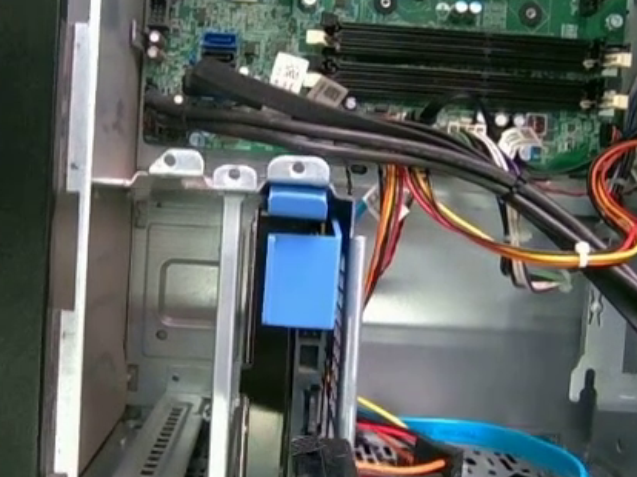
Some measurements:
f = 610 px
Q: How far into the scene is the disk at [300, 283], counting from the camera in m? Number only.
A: 0.175
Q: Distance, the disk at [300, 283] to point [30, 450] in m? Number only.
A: 0.084
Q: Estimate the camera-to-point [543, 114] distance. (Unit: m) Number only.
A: 0.320
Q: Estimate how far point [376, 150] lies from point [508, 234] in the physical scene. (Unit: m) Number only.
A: 0.074
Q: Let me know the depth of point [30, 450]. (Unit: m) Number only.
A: 0.156
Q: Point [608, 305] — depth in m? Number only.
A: 0.286
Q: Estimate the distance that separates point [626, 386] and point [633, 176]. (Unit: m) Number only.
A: 0.112
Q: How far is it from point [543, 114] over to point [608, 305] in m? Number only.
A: 0.102
